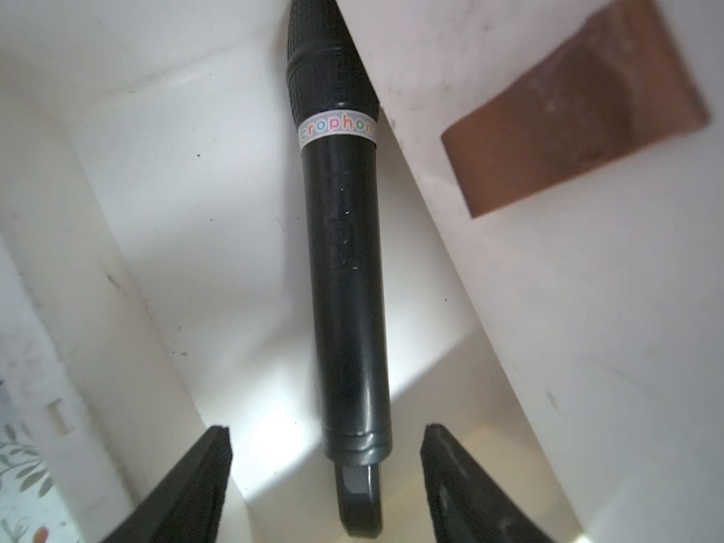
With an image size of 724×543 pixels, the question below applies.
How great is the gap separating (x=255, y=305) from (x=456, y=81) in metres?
0.121

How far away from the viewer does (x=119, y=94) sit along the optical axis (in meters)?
0.136

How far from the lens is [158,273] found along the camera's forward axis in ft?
0.450

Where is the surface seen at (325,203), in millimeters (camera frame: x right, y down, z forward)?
(-16, -27, 128)

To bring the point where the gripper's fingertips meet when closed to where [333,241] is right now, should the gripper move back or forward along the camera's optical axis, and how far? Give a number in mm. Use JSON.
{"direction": "forward", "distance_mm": 32}

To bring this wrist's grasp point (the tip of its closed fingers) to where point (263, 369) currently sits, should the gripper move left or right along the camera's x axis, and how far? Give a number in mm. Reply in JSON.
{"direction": "left", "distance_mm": 41}

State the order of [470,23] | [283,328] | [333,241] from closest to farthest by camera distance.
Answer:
[470,23] < [333,241] < [283,328]

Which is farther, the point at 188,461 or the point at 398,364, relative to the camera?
the point at 398,364

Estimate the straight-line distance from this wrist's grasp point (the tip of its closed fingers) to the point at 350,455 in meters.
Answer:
0.038

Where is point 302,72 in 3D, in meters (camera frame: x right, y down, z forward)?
(-0.026, -0.080, 0.128)

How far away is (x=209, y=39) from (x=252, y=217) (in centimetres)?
8.6

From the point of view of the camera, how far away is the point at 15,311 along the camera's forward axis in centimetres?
7.0

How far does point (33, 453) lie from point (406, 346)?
0.182 metres

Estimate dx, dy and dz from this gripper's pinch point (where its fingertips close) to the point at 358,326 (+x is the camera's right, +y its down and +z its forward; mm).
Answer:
(7, -28, 33)

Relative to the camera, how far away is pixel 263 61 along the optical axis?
0.509 feet

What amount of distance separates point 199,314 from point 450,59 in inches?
5.43

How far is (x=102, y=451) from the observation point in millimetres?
72

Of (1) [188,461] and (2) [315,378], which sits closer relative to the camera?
(1) [188,461]

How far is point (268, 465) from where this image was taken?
0.479 ft

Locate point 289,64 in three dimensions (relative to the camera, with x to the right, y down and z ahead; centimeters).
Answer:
(-3.3, -8.6, 13.2)

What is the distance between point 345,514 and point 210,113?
188 millimetres

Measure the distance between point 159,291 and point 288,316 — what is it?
2.46 inches

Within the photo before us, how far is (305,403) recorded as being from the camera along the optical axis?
0.500 feet

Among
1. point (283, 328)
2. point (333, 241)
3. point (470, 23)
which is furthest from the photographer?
point (283, 328)

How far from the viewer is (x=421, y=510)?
15.0cm

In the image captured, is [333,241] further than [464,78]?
Yes

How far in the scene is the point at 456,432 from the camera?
0.173 m
